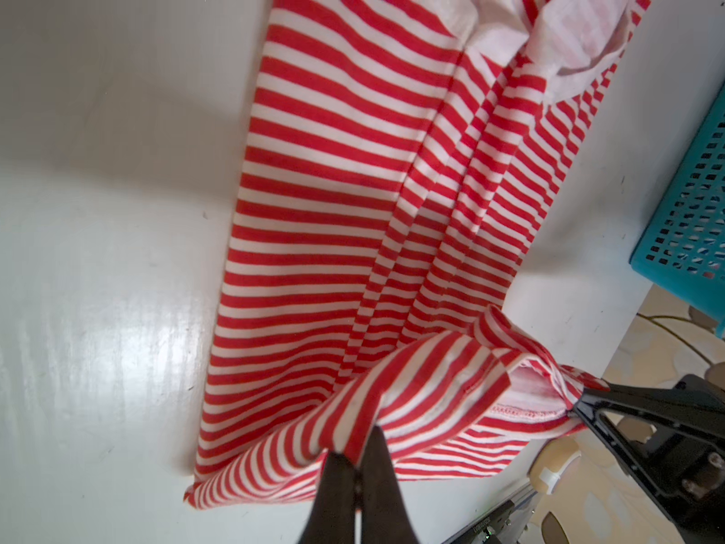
i need the depth for pixel (632, 313)
Answer in centimeters.
52.0cm, roughly.
i need the depth for pixel (514, 234)
Answer in centimeters.
21.9cm, roughly.
i need the depth for pixel (84, 109)
Answer in centimeters.
8.9cm, roughly.
